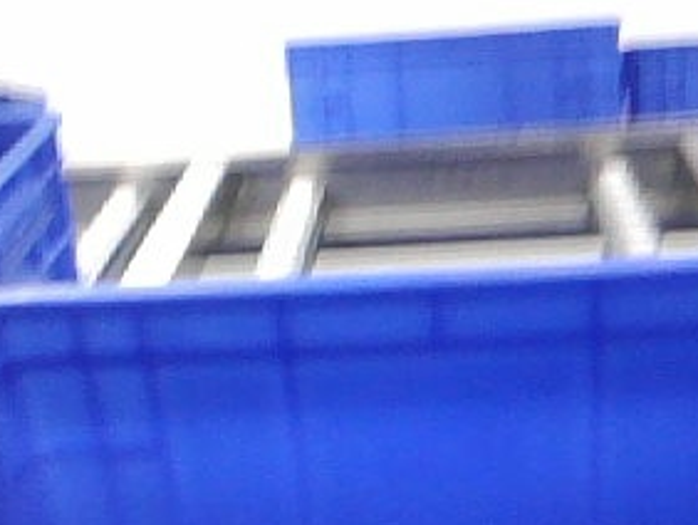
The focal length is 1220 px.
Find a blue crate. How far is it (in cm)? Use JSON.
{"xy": [535, 75], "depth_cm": 154.3}
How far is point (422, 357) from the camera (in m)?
0.546
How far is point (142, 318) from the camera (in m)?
0.547
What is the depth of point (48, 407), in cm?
57.0
